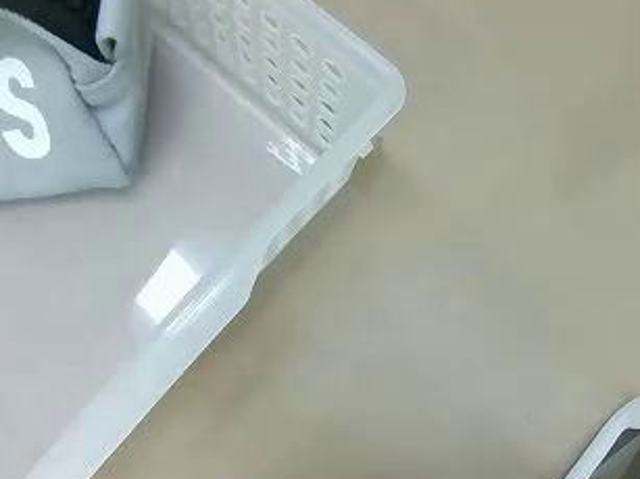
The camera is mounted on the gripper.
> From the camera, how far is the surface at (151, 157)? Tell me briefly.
Along the camera's viewing axis, the surface at (151, 157) is 27.4 centimetres out.
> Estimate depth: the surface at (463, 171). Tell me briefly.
The distance between the lens and the surface at (463, 171) is 27.4 centimetres.
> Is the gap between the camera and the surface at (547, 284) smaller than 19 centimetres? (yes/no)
no
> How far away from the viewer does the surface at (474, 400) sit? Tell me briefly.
The camera sees the surface at (474, 400) at a depth of 25.4 centimetres.
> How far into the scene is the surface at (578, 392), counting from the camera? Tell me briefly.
Looking through the camera, the surface at (578, 392) is about 25.5 centimetres away.
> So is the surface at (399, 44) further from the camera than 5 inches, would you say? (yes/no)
yes
